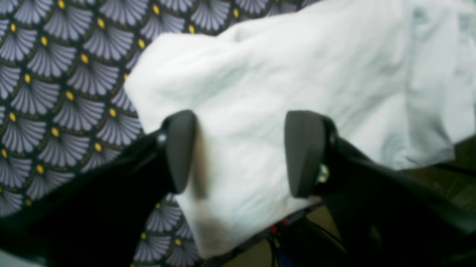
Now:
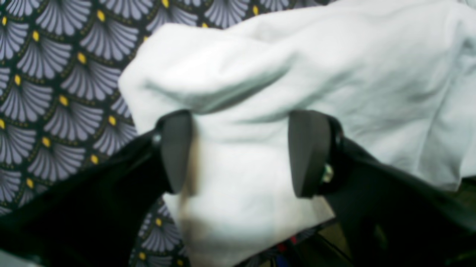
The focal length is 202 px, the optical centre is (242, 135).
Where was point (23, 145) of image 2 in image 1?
[34, 136]
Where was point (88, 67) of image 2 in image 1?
[91, 66]
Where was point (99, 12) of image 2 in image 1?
[99, 19]
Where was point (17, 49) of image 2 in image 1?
[27, 52]
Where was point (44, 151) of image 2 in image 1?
[53, 141]
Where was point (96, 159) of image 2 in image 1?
[99, 147]
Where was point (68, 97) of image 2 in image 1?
[74, 92]
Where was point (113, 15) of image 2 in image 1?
[111, 22]
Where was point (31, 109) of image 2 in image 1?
[40, 103]
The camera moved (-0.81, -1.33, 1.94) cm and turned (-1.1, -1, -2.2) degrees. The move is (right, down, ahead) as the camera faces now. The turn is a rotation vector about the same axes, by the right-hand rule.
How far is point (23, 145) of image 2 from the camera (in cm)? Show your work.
Same point in image 1: (34, 136)
Lens distortion: small
Without the rotation = (34, 136) rotated by (1.1, 1, 2.2) degrees = (41, 124)
Shift in y = 124 − 145 = -21 px
Pixels from centre = 124 − 135 = -11 px
Depth = (focal length × move down − pixels from centre × move ahead) ÷ shift = (202 × (-1.33) − (-11) × 1.94) ÷ (-21) = (-268.66 − (-21.34)) ÷ (-21) = -247.32 ÷ (-21) = 11.8 cm
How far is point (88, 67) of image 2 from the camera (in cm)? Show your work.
Same point in image 1: (91, 66)
Lens distortion: small
Without the rotation = (91, 66) rotated by (1.1, 1, 2.2) degrees = (98, 57)
Shift in x = 98 − 88 = 10 px
Pixels from centre = 98 − 242 = -144 px
Depth = (focal length × move right − pixels from centre × move ahead) ÷ shift = (202 × (-0.81) − (-144) × 1.94) ÷ 10 = (-163.62 − (-279.36)) ÷ 10 = 115.74 ÷ 10 = 11.6 cm
